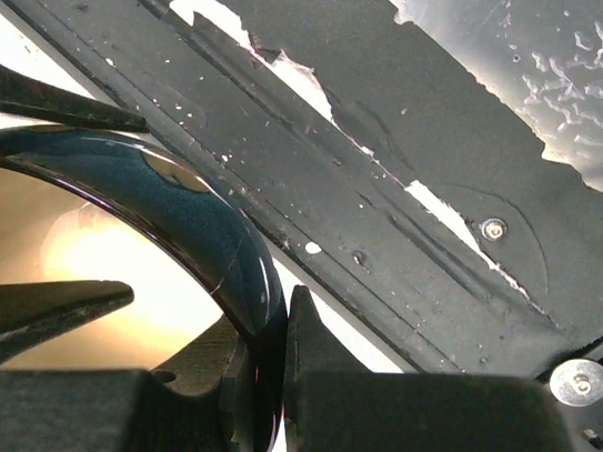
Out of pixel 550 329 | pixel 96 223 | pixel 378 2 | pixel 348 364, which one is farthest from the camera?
pixel 550 329

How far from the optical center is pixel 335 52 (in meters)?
0.229

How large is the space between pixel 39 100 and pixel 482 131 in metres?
0.199

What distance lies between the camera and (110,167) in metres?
0.092

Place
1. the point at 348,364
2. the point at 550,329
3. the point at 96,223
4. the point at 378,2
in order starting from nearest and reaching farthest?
1. the point at 348,364
2. the point at 96,223
3. the point at 378,2
4. the point at 550,329

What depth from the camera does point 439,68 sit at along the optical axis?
0.728 feet

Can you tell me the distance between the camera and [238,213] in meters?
0.115

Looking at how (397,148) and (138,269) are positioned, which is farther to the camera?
(397,148)

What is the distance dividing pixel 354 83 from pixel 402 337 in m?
0.150

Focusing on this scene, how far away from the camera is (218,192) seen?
0.371 ft

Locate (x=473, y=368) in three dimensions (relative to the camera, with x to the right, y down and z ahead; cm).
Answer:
(10.4, 8.6, 26.0)

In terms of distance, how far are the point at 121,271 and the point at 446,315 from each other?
185mm

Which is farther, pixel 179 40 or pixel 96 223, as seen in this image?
pixel 179 40

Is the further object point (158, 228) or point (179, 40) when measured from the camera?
point (179, 40)

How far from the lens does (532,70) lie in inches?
8.45

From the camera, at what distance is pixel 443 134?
22.9 cm

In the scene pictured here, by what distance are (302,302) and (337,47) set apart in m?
0.156

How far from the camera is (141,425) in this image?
3.6 centimetres

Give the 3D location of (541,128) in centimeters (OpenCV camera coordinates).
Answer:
(12.0, -4.9, 21.9)

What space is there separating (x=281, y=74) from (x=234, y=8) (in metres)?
0.042

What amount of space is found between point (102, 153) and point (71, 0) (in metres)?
0.212

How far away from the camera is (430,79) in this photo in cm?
22.4

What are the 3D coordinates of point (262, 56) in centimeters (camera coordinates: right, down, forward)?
(-2.1, -9.1, 23.6)
